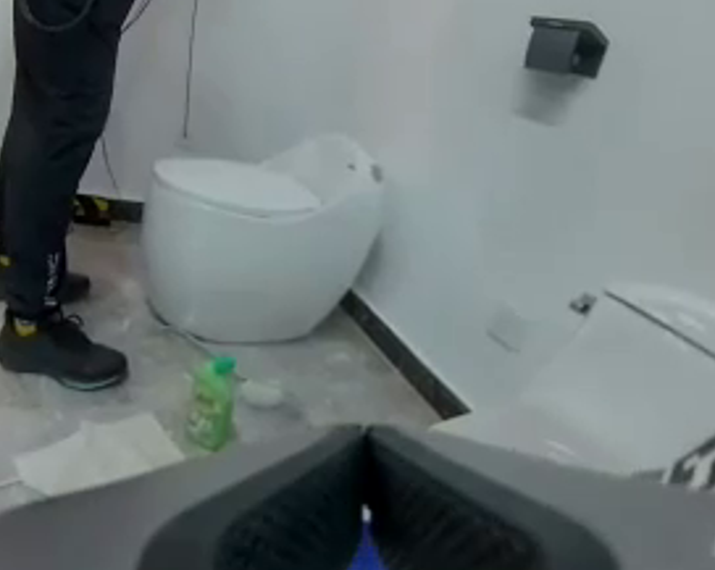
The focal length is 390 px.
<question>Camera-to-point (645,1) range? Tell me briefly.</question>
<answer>It's 67 centimetres away.</answer>
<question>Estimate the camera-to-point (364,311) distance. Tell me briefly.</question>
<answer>It's about 142 centimetres away.</answer>
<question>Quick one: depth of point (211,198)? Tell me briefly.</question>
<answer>The camera is 85 centimetres from point (211,198).</answer>
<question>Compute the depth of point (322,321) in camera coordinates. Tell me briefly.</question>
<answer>The camera is 140 centimetres from point (322,321).</answer>
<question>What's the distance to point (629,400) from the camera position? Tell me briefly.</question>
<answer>About 49 centimetres.</answer>
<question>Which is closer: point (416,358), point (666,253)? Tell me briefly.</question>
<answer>Pretty sure it's point (666,253).</answer>
